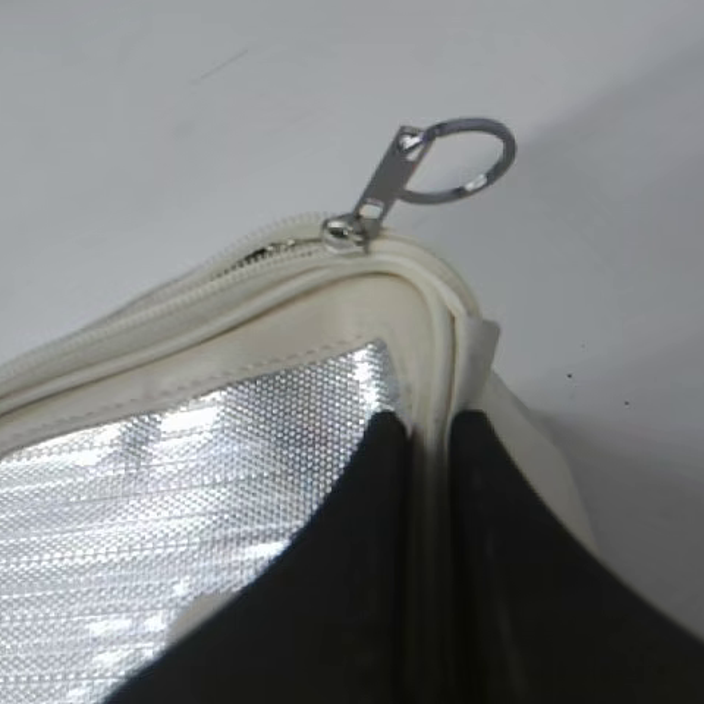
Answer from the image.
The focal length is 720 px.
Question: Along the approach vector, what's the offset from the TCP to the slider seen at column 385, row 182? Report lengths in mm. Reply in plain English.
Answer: The approach depth from the fingertips to the slider seen at column 385, row 182 is about 187mm.

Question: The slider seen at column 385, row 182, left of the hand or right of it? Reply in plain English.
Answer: The slider seen at column 385, row 182 is positioned to the gripper's left.

